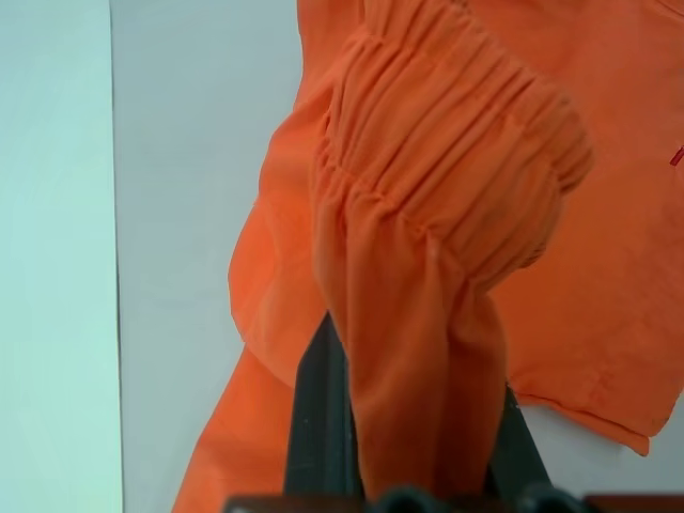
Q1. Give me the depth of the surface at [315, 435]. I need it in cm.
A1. 6.1 centimeters.

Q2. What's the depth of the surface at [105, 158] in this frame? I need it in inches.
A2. 13.7 inches.

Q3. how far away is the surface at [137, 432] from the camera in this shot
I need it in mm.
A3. 247 millimeters.

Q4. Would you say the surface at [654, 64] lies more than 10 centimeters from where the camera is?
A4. Yes.

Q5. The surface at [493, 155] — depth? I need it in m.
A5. 0.063 meters.

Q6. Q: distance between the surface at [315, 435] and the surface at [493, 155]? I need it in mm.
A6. 49 millimeters.

